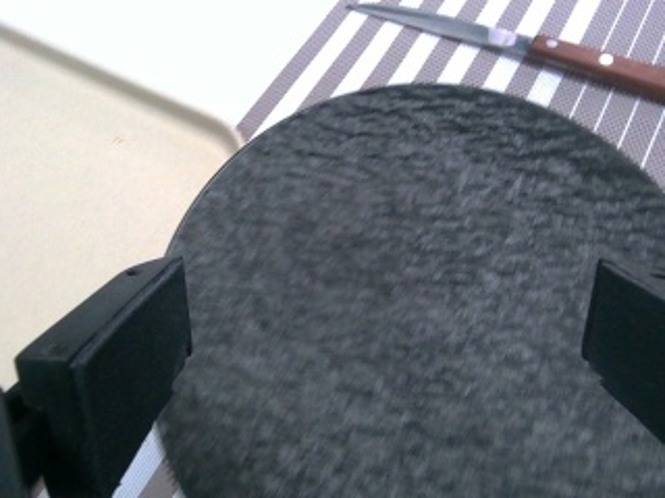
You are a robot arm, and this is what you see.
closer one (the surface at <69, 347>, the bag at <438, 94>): not in this picture
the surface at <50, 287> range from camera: 209 mm
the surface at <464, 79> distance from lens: 237 mm
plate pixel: <424, 289>
